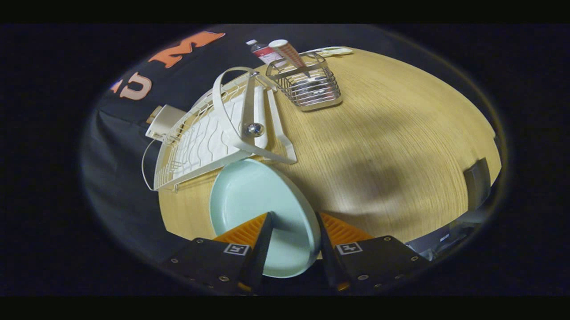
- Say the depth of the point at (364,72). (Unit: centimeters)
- around 17.8 centimeters
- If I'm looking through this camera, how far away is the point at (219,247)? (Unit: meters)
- around 0.070 meters
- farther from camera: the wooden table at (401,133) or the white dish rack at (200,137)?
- the white dish rack
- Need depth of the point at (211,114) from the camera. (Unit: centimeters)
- around 35.4 centimeters
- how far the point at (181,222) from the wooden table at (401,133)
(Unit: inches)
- around 20.9 inches
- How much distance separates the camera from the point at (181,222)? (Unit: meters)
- around 0.306 meters
